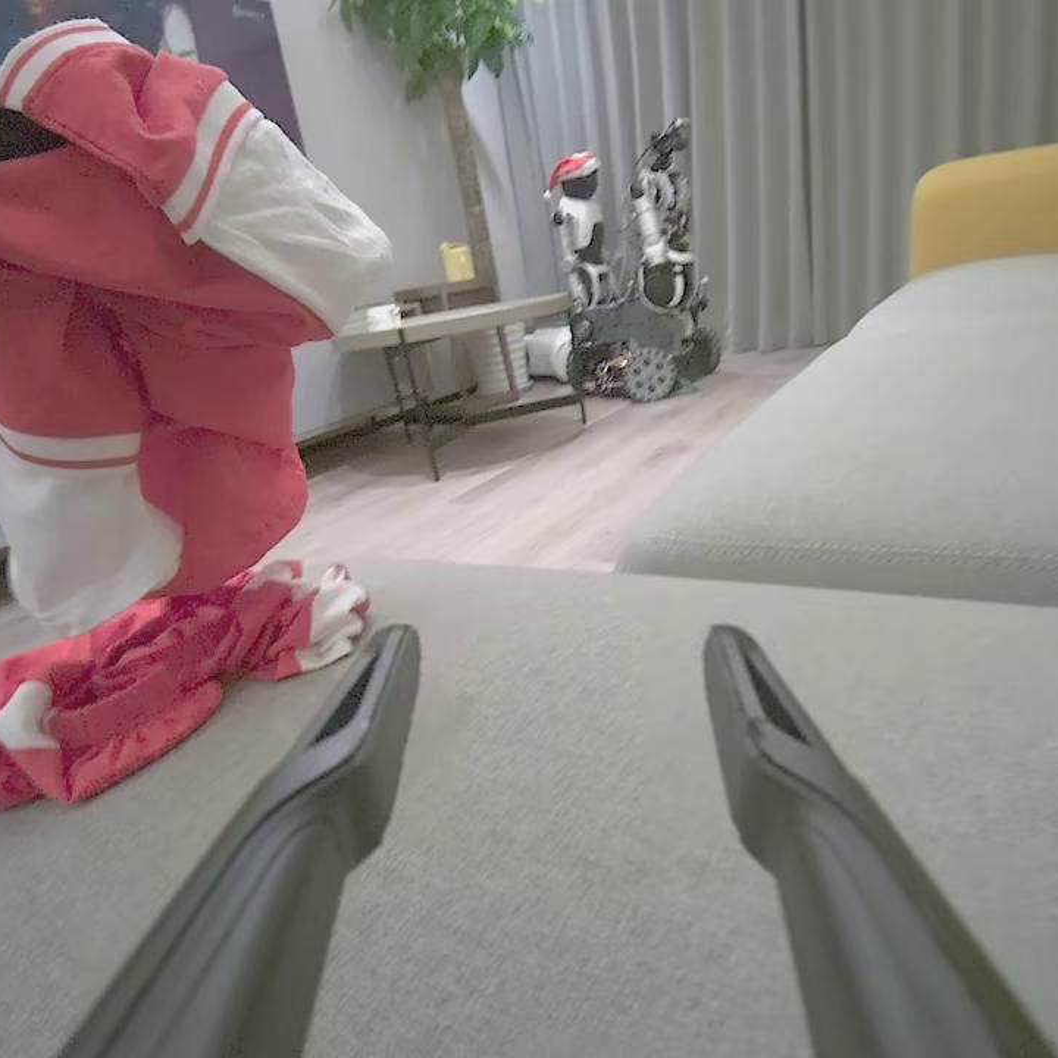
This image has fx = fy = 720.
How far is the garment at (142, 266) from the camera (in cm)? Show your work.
Physical size ≈ 23.9 cm
Edge pixels: (25, 607), (211, 68)
Apparent size = sqrt((211 - 25)^2 + (607 - 68)^2) = 570 px
Distance from the camera = focal length * physical size / apparent size = 720 * 23.9 / 570 = 30.2 cm
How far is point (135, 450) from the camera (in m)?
0.328
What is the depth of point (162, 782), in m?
0.309
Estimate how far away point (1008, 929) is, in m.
0.177
